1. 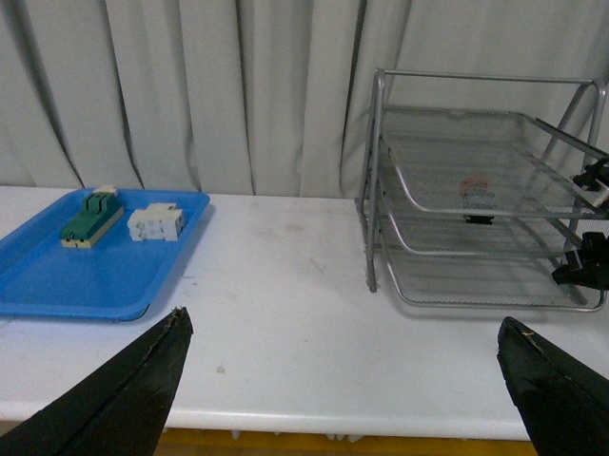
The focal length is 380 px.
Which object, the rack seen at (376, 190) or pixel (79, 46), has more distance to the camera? pixel (79, 46)
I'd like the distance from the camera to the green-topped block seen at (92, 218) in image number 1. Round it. about 63cm
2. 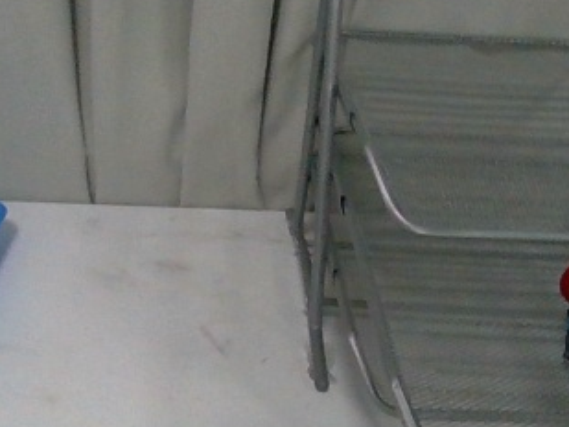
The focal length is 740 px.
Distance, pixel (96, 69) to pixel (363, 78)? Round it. about 24cm
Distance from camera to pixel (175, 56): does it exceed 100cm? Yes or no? no
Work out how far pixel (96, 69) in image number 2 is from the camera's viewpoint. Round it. about 66cm
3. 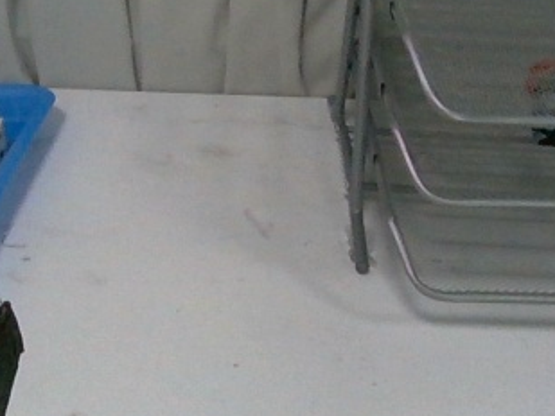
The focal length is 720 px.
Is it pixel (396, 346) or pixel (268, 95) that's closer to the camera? pixel (396, 346)
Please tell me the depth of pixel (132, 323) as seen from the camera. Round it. about 47cm
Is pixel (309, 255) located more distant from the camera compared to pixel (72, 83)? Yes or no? no
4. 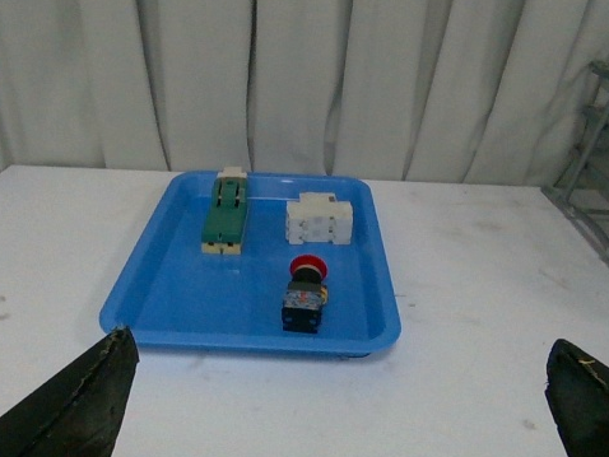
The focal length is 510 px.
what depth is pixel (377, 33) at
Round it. about 62cm
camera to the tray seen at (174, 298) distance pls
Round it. about 51cm
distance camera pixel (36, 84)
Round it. about 67cm
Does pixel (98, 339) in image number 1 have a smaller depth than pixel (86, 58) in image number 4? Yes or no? yes
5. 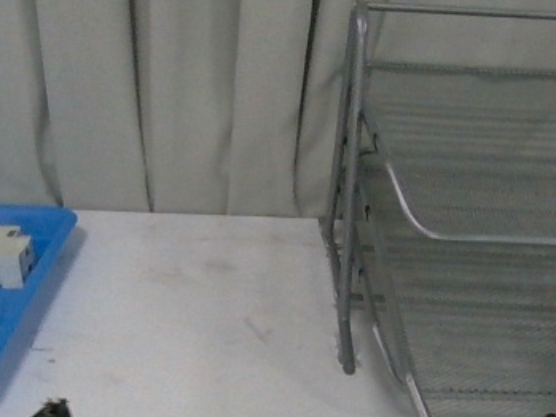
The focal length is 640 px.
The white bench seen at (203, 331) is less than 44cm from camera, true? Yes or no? no
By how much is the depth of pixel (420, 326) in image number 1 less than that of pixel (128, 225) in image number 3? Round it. 10cm
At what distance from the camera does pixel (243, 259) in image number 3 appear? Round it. about 53cm
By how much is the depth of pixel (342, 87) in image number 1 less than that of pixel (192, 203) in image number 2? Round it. 12cm
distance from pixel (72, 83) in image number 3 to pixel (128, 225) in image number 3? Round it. about 24cm
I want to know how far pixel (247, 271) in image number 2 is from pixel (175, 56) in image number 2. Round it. about 21cm
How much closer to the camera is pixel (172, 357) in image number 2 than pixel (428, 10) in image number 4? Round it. 9cm
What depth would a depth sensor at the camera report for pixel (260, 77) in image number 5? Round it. about 66cm
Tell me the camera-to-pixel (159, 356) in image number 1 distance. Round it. about 8cm
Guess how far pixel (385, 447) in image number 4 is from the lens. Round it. about 38cm
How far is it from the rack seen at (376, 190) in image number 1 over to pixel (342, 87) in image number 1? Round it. about 21cm
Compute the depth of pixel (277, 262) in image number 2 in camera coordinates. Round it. about 67cm
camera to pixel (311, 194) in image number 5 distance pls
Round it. about 74cm
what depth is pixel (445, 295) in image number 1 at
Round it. about 50cm
